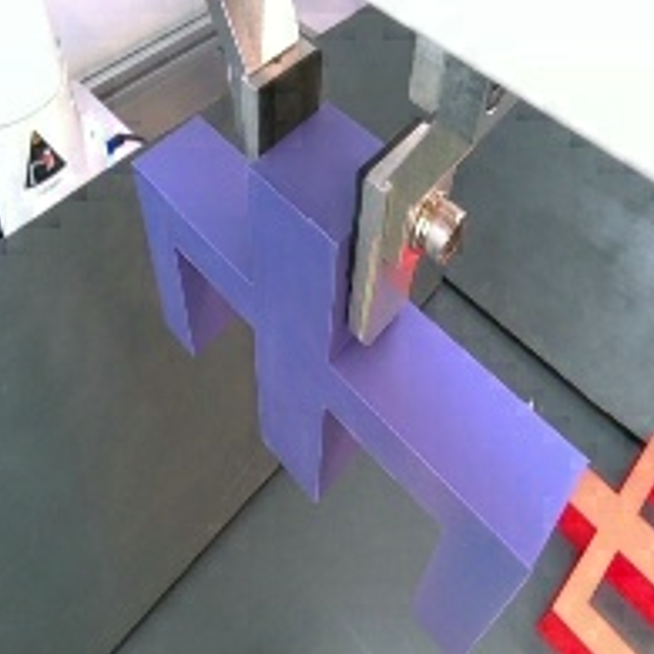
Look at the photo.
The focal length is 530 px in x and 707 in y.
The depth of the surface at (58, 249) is 32.1 cm.
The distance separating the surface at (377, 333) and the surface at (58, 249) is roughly 25.4 cm.
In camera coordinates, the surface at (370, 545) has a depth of 39.3 cm.
